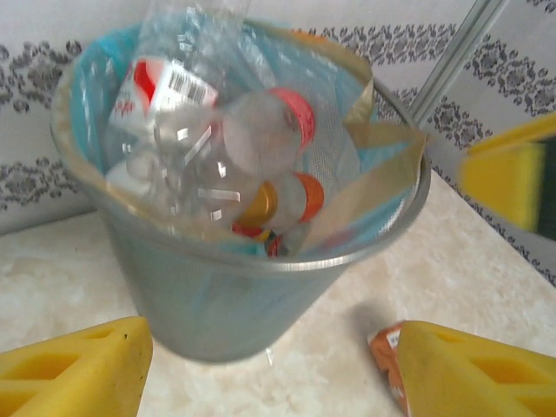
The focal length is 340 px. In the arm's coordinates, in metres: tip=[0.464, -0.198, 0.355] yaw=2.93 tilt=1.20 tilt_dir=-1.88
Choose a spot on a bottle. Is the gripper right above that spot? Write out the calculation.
Bottle: at (178, 67)
Where the gripper would land: below the image
Gap right in the image: about -0.060 m
Gap up in the image: about 0.193 m
Image right, in the arm's axes = (cos(yaw), sin(yaw)) = (cos(2.93), sin(2.93)) = (-0.978, 0.210)
Image up, in the arm's axes = (-sin(yaw), cos(yaw)) = (-0.210, -0.978)
Move = gap right * image right + gap up * image up = -0.060 * (-0.978, 0.210) + 0.193 * (-0.210, -0.978) = (0.018, -0.201) m
Target = tip + move = (0.464, -0.198) + (0.018, -0.201) = (0.482, -0.399) m
Distance to move = sqrt(0.018^2 + (-0.201)^2) = 0.202 m
Lined up (within 0.02 m)? 0.202 >= 0.02, so no
